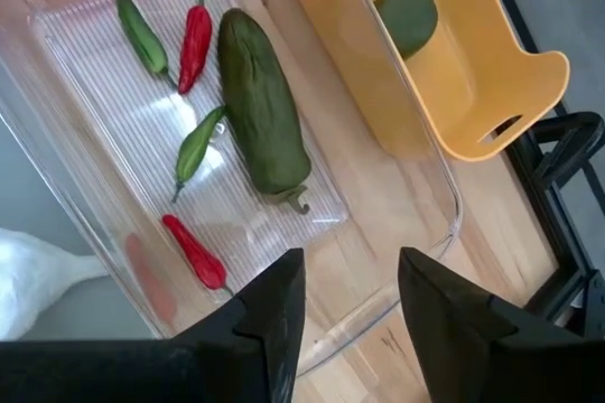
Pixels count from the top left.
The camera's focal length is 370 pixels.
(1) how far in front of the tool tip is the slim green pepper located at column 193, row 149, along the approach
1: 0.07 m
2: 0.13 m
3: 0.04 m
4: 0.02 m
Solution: 2
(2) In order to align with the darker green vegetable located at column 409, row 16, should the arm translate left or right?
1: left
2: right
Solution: 2
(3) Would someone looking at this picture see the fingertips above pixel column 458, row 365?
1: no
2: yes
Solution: 2
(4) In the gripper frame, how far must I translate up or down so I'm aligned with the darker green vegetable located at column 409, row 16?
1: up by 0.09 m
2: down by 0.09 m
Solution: 1
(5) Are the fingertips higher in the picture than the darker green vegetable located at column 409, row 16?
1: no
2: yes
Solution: 1
